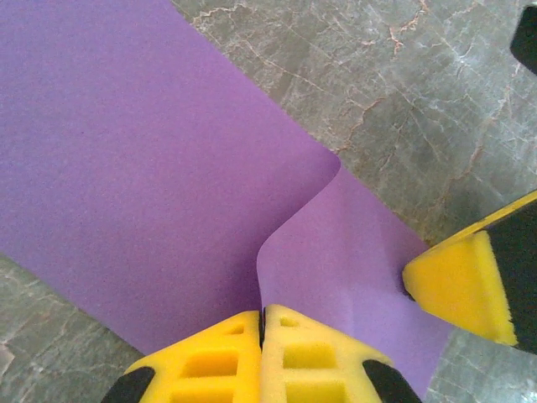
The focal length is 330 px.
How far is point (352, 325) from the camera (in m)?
0.12
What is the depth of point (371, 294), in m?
0.13
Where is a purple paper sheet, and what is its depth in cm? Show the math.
Location: (153, 170)
Edges: (100, 320), (287, 116)
Apparent size = √((287 - 100)² + (320 - 116)²) = 277 px
True size ≈ 9.4 cm
Depth = focal length × true size / apparent size = 330 × 9.4 / 277 = 11.2 cm
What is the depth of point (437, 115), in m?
0.15
